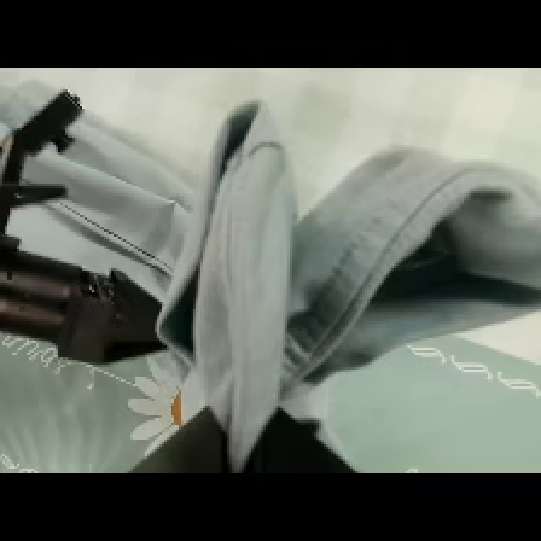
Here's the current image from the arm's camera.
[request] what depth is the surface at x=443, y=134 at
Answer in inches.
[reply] 17.0 in or so.
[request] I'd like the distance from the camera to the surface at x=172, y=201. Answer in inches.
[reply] Depth: 18.7 in.
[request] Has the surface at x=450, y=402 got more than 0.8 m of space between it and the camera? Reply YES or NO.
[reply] NO.
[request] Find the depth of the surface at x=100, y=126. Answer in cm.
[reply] About 51.1 cm from the camera.
